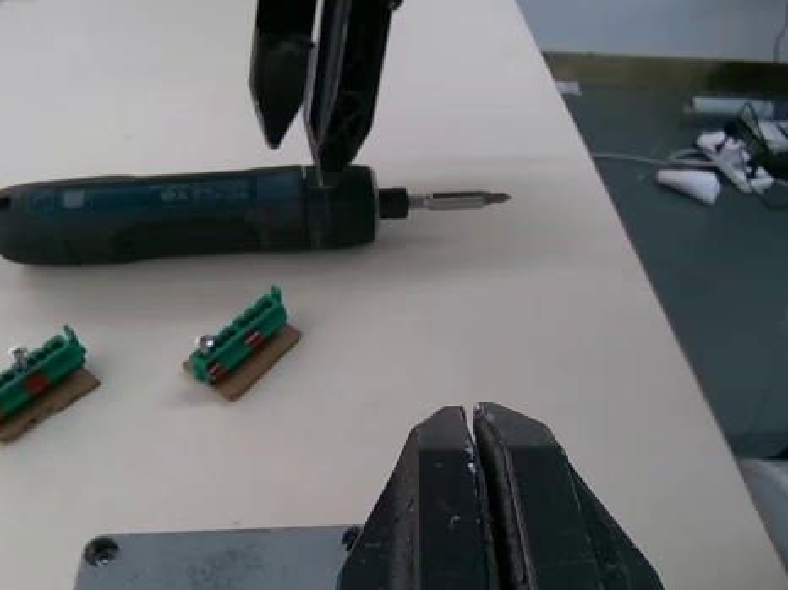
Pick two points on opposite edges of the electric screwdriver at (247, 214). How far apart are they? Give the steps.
True span ≈ 3.7 cm
Edges: (245, 171), (250, 250)
Span in pixels = √((250 − 245)² + (250 − 171)²) = 79 px
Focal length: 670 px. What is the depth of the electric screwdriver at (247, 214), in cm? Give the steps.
Distance from the camera = focal length × true span / span in pixels = 670 × 3.7 / 79 = 31.4 cm
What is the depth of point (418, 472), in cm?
7.2
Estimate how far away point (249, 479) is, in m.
0.242
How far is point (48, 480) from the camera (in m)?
0.237
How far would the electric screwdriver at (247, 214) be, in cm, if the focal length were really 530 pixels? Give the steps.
Distance from the camera = focal length × true span / span in pixels = 530 × 3.7 / 79 = 24.8 cm
